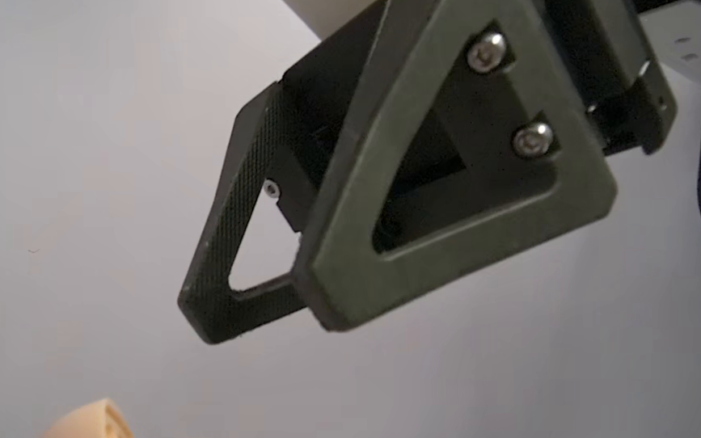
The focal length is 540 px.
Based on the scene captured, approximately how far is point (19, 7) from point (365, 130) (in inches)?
27.38

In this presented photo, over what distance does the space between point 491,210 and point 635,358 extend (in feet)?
2.27

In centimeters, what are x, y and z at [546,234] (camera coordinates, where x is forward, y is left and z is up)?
(13.7, -4.0, -0.4)

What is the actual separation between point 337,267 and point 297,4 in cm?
9.0

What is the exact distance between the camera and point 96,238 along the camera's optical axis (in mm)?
645

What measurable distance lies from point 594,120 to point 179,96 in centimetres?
57.5

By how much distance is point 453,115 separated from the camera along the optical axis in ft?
0.46

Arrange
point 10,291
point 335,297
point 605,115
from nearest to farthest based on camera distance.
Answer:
point 335,297 < point 605,115 < point 10,291

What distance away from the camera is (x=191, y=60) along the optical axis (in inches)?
25.90

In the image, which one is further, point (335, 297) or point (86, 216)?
point (86, 216)

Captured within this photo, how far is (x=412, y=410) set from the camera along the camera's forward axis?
27.82 inches

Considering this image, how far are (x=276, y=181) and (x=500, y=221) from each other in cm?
7.4

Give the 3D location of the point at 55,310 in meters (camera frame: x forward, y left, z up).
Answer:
(0.639, 0.384, -0.110)

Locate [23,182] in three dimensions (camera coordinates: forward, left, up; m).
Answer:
(0.630, 0.418, 0.048)

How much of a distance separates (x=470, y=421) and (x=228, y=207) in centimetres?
64.0

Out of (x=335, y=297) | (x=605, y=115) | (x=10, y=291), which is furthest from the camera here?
(x=10, y=291)

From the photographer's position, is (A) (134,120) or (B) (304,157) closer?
(B) (304,157)

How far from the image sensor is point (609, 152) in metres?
0.17

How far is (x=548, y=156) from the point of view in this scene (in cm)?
14.0

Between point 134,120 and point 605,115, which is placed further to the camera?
point 134,120

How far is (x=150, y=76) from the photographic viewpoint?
65.2cm

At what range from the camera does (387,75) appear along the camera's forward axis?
0.12 meters

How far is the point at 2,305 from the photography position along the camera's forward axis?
62.8 cm
